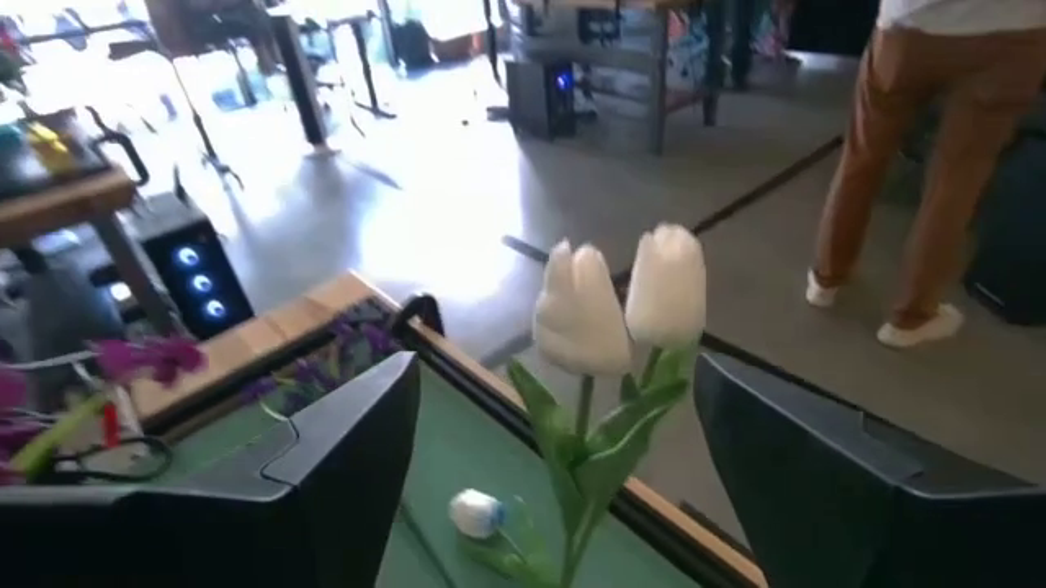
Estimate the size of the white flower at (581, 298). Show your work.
Actual size ≈ 4.0 cm
Endpoints: (581, 247), (581, 373)
Size in the image = 373 - 247 = 126 px
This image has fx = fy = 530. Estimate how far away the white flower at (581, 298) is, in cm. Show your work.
Distance from the camera = focal length * actual size / size in the image = 530 * 4.0 / 126 = 16.8 cm
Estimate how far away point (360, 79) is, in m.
4.362
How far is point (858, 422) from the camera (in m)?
0.073
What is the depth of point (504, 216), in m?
2.757
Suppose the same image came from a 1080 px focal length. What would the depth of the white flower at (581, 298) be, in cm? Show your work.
Distance from the camera = focal length * actual size / size in the image = 1080 * 4.0 / 126 = 34.3 cm
